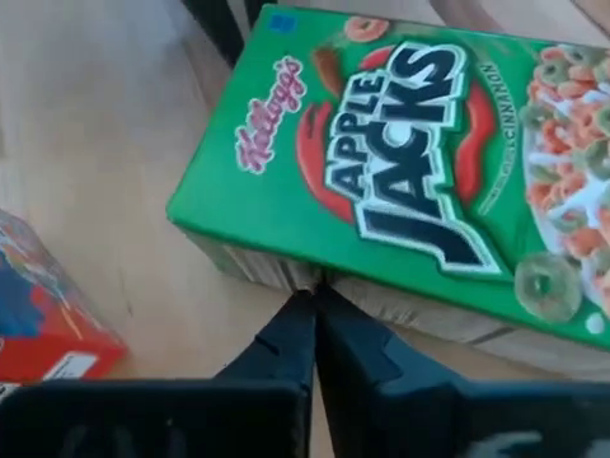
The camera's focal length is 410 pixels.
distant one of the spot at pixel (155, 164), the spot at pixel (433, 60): the spot at pixel (155, 164)
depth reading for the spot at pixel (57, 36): 179 mm
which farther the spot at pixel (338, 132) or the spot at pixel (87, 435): the spot at pixel (338, 132)
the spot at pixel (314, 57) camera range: 111 mm
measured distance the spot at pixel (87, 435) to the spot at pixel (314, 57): 102 mm
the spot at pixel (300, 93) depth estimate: 106 mm
